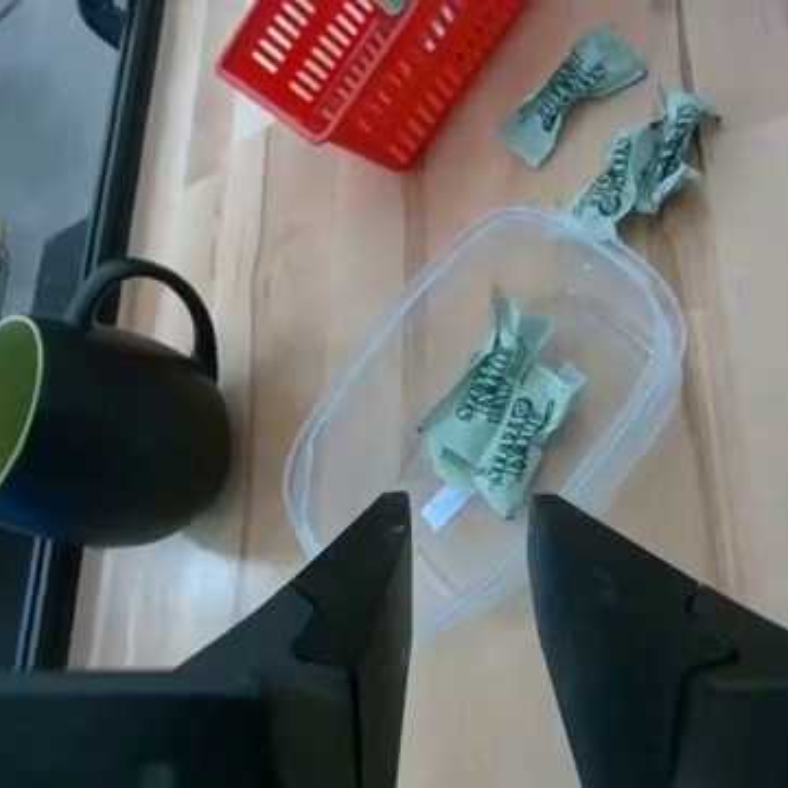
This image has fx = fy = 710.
1. Suppose the mug gets nudged to the right in the picture; would it end up more centred?
[a] yes [b] no
a
2. Which edge of the photo, right or left, is the mug farther from?
[a] right [b] left
a
